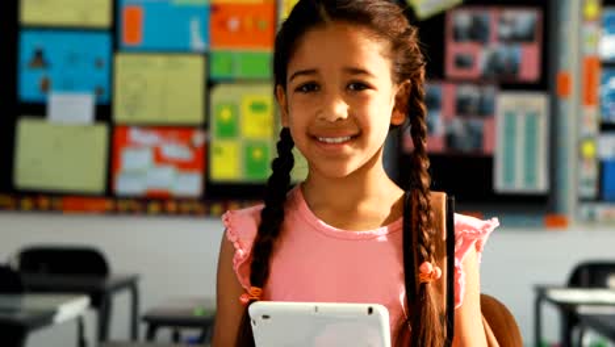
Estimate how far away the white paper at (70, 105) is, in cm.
499.6
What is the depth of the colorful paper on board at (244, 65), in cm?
494.9
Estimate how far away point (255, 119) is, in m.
4.945
